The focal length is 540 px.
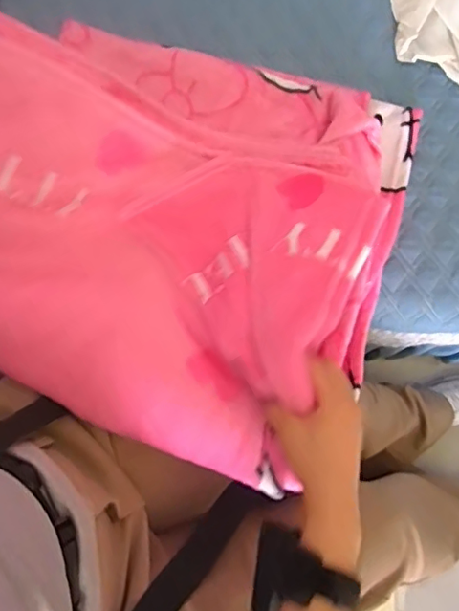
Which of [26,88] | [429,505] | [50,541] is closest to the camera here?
[50,541]

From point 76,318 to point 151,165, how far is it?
0.622 feet

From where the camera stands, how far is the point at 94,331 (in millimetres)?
532

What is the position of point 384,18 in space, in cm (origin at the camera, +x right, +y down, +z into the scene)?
(24.2, -44.5, 78.5)

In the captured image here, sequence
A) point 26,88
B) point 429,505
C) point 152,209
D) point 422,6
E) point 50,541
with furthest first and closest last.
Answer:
point 429,505
point 422,6
point 152,209
point 26,88
point 50,541

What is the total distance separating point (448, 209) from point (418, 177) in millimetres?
61

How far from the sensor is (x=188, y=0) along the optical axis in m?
0.810

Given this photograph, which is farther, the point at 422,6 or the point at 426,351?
the point at 426,351

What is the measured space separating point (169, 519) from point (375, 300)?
1.171 ft

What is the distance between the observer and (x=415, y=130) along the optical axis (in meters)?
0.737

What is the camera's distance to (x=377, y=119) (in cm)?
74.2

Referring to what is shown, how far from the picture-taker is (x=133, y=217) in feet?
1.888

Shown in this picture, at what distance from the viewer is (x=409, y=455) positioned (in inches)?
38.47

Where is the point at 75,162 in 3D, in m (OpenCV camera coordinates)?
(-0.163, -0.152, 0.548)

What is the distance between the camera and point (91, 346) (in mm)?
528

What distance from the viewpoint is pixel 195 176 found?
60.2cm

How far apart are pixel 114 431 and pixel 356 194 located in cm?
34.3

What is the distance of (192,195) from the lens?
59.8cm

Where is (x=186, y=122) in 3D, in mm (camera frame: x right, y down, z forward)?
(-57, -243, 684)

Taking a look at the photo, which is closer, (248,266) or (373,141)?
(248,266)

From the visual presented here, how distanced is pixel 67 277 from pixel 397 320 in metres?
0.454

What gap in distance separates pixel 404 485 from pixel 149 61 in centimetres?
79.0
